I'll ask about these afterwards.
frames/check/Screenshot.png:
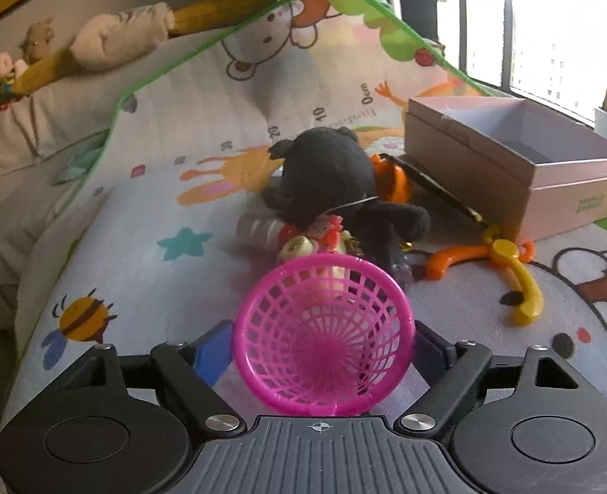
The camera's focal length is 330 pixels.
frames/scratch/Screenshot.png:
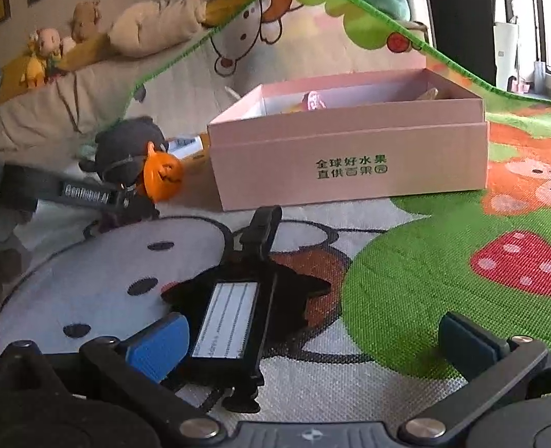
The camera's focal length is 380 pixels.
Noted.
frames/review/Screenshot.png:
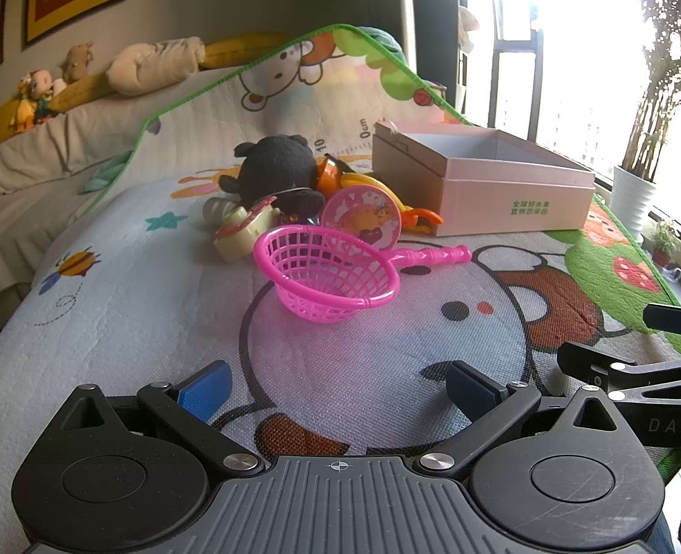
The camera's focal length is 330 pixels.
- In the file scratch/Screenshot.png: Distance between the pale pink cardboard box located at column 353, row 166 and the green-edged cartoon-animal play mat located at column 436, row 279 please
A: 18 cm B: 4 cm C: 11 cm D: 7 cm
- C: 11 cm
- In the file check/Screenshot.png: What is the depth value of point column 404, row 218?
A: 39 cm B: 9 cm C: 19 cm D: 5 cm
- C: 19 cm
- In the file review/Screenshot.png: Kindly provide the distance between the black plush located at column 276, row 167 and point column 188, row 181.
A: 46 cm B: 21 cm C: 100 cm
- B: 21 cm
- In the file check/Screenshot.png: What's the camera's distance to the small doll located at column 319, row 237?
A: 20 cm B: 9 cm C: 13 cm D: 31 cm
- A: 20 cm
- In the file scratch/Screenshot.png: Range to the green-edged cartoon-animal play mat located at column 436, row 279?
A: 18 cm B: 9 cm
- A: 18 cm
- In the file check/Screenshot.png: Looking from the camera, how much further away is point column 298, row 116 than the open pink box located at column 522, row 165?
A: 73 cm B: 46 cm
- B: 46 cm
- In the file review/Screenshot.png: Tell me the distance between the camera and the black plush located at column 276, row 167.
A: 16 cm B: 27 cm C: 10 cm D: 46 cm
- B: 27 cm
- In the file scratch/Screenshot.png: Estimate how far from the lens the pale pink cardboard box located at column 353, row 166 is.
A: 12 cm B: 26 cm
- B: 26 cm
